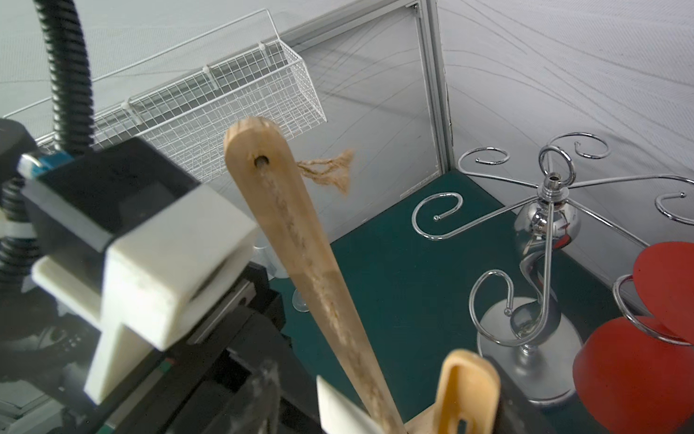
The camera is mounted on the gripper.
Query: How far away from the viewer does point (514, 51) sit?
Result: 434 millimeters.
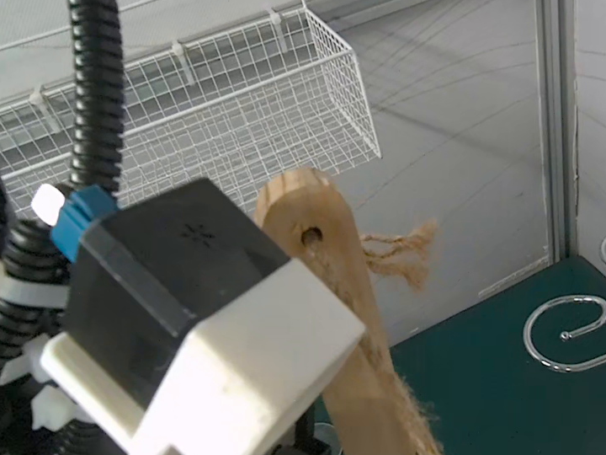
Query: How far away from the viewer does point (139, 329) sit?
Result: 109 millimeters.
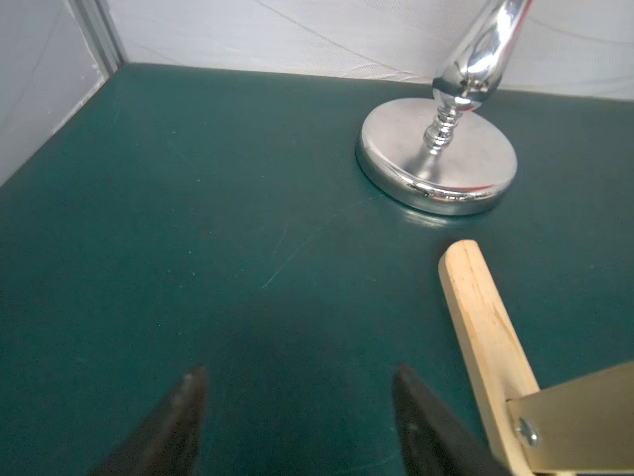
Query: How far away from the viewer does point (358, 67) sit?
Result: 377 millimeters.
